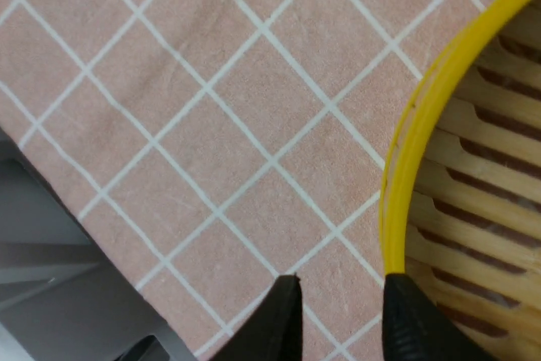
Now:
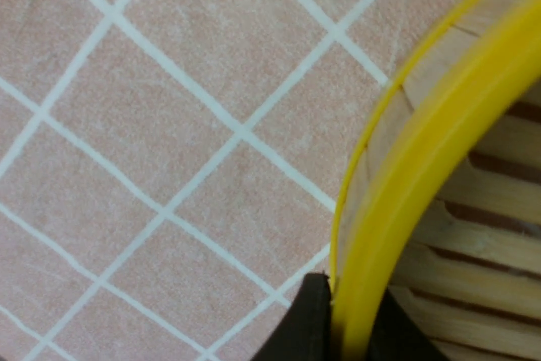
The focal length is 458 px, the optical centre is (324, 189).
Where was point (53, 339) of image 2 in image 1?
[171, 260]
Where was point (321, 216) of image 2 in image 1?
[373, 170]
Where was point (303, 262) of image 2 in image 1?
[358, 206]
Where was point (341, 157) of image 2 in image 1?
[393, 125]
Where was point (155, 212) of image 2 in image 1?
[266, 160]
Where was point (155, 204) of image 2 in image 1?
[267, 154]
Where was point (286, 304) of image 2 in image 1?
[343, 239]
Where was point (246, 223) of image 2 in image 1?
[324, 172]
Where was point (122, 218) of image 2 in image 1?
[241, 164]
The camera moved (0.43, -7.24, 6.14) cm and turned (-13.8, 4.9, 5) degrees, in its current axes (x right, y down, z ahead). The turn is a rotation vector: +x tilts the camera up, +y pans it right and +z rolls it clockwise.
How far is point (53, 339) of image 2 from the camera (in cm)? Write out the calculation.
Same point in image 1: (171, 260)
Lens distortion: small
With the camera's turn undone = (171, 260) rotated by (13.8, -4.9, -5) degrees = (130, 165)
Shift in y = 165 − 339 = -174 px
Pixels from centre = 165 − 189 = -24 px
Depth = (focal length × move down − pixels from centre × move ahead) ÷ shift = (458 × (-7.24) − (-24) × 6.14) ÷ (-174) = (-3315.92 − (-147.36)) ÷ (-174) = -3168.56 ÷ (-174) = 18.2 cm
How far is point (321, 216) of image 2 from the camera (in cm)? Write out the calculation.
Same point in image 1: (373, 170)
Lens distortion: small
With the camera's turn undone = (373, 170) rotated by (13.8, -4.9, -5) degrees = (328, 54)
Shift in y = 54 − 216 = -162 px
Pixels from centre = 54 − 189 = -135 px
Depth = (focal length × move down − pixels from centre × move ahead) ÷ shift = (458 × (-7.24) − (-135) × 6.14) ÷ (-162) = (-3315.92 − (-828.9)) ÷ (-162) = -2487.02 ÷ (-162) = 15.4 cm
